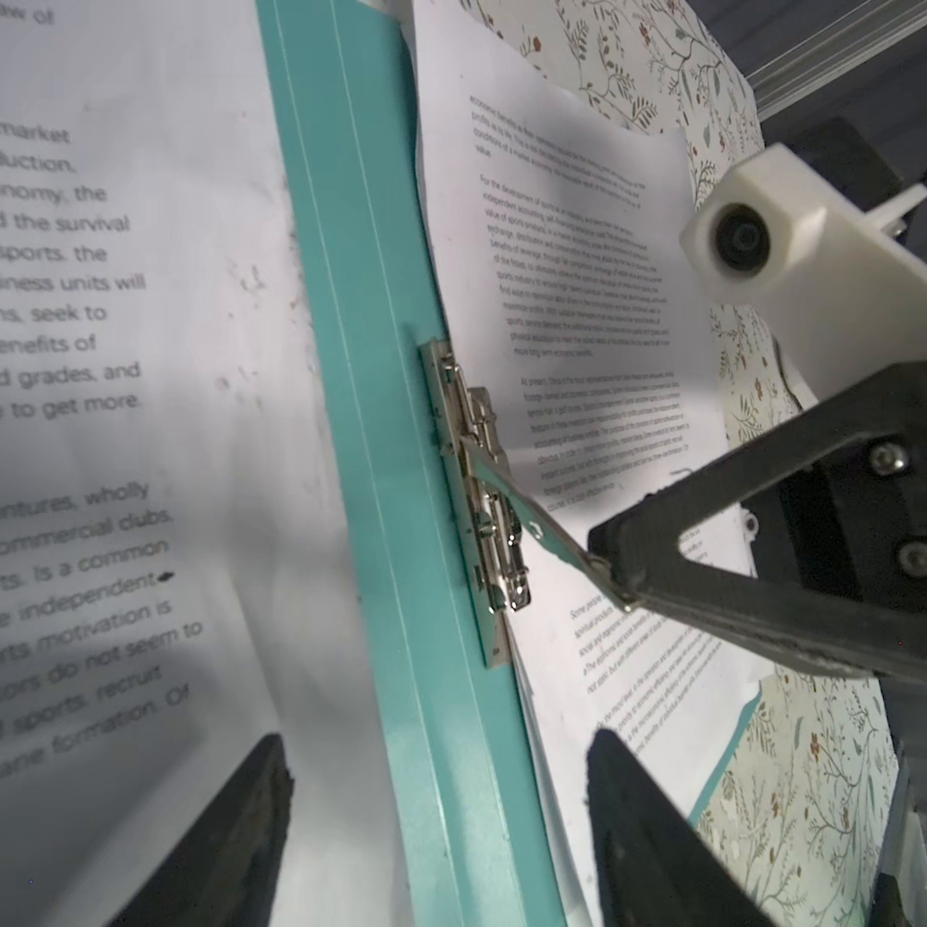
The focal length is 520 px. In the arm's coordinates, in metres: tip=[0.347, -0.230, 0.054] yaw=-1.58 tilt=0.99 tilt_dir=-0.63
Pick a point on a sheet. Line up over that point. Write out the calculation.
Sheet: at (556, 198)
Where the gripper would land: (326, 734)
Error right in the image: about 0.099 m
Error up in the image: about 0.192 m
Image right, in the arm's axes = (cos(yaw), sin(yaw)) = (cos(-1.58), sin(-1.58)) = (-0.009, -1.000)
Image up, in the arm's axes = (-sin(yaw), cos(yaw)) = (1.000, -0.009)
Move = error right * image right + error up * image up = 0.099 * (-0.009, -1.000) + 0.192 * (1.000, -0.009) = (0.191, -0.101) m
Goal = tip + move = (0.347, -0.230) + (0.191, -0.101) = (0.538, -0.331) m
Length of the move = sqrt(0.191^2 + (-0.101)^2) = 0.216 m
Lined up already (within 0.02 m)? 0.216 >= 0.02, so no
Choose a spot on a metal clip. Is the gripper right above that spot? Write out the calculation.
Metal clip: at (490, 526)
Where the gripper would land: (326, 734)
Error right in the image: about 0.053 m
Error up in the image: about 0.050 m
Image right, in the arm's axes = (cos(yaw), sin(yaw)) = (cos(-1.58), sin(-1.58)) = (-0.009, -1.000)
Image up, in the arm's axes = (-sin(yaw), cos(yaw)) = (1.000, -0.009)
Move = error right * image right + error up * image up = 0.053 * (-0.009, -1.000) + 0.050 * (1.000, -0.009) = (0.050, -0.053) m
Goal = tip + move = (0.347, -0.230) + (0.050, -0.053) = (0.397, -0.283) m
Length of the move = sqrt(0.050^2 + (-0.053)^2) = 0.073 m
Lined up (within 0.02 m)? 0.073 >= 0.02, so no
